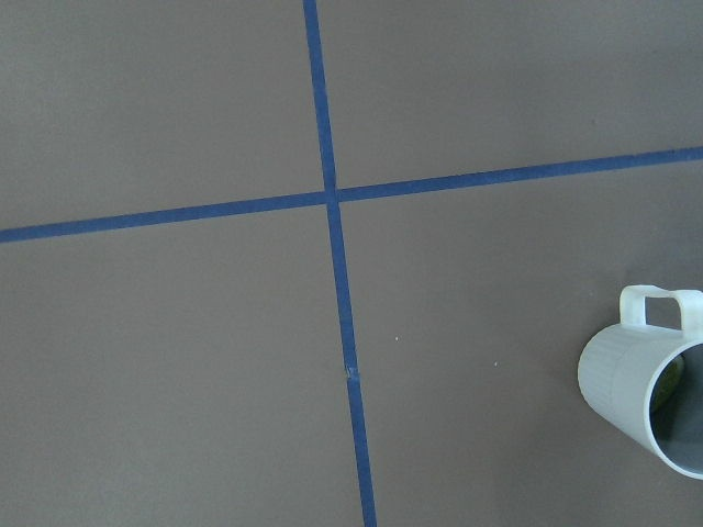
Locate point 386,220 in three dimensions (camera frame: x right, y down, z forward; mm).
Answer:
(26, -36, 391)

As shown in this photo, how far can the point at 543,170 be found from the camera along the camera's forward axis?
0.392 meters

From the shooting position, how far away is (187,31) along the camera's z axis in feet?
1.269

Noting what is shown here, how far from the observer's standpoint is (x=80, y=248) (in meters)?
0.389

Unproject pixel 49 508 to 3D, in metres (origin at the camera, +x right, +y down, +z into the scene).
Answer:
(-0.233, 0.187, 0.391)

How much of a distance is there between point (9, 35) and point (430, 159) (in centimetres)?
33.4

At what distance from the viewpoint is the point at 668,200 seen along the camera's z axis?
1.293 feet

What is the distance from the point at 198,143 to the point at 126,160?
0.183 ft

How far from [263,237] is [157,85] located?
0.140m

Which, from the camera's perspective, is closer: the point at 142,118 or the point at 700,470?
the point at 700,470

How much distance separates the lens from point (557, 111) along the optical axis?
1.285 ft

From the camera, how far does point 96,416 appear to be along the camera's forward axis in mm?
391

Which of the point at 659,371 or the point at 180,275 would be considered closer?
the point at 659,371

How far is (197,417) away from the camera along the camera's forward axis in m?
0.392

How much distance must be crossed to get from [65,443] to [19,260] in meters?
0.144

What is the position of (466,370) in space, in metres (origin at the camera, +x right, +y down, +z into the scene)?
(0.088, 0.080, 0.394)

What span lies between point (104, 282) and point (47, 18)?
0.206 metres

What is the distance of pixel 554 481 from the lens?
397 millimetres

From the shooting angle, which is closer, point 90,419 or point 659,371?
point 659,371

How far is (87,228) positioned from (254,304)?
0.139m

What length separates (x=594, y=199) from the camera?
1.291 ft
